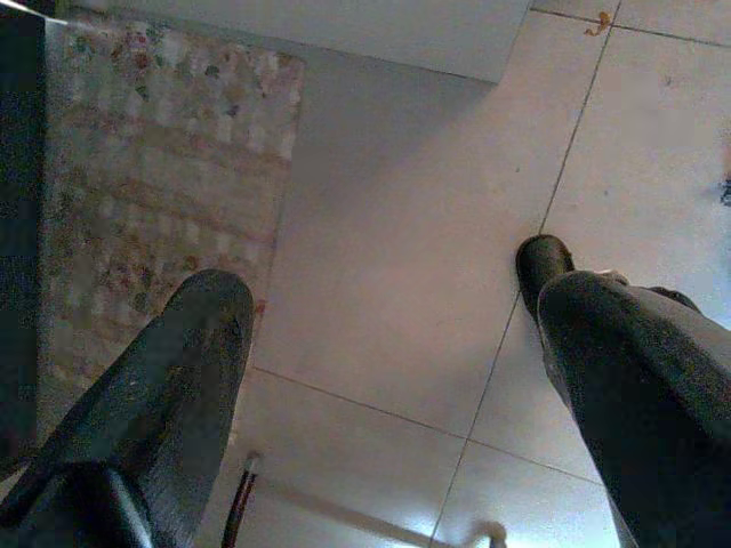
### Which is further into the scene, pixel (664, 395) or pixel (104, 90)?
Pixel (104, 90).

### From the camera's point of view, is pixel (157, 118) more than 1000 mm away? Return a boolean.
False

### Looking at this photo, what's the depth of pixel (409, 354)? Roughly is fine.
703 mm.

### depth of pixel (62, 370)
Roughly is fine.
876 mm.

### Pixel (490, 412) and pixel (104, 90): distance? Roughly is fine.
766 mm.

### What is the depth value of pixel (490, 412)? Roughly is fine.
686 mm.

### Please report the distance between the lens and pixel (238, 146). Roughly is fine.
700 mm.

